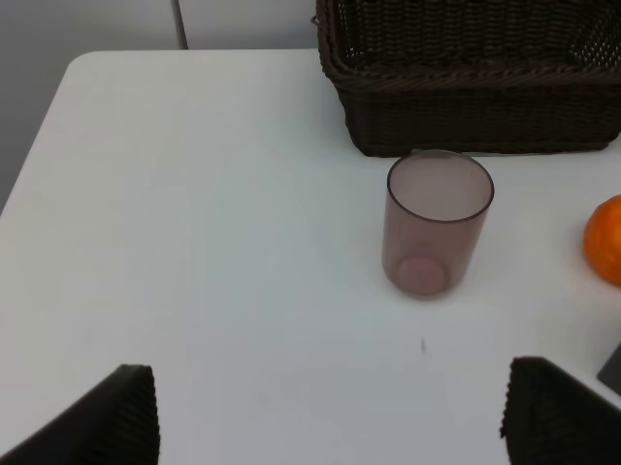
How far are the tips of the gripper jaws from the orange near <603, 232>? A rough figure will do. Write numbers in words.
Thirty-seven centimetres
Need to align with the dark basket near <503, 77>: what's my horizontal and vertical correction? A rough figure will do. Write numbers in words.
Right fourteen centimetres, up one centimetre
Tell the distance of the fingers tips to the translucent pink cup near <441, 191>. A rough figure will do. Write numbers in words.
Thirty centimetres
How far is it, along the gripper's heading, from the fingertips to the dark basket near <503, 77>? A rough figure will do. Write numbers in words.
Thirty-six centimetres
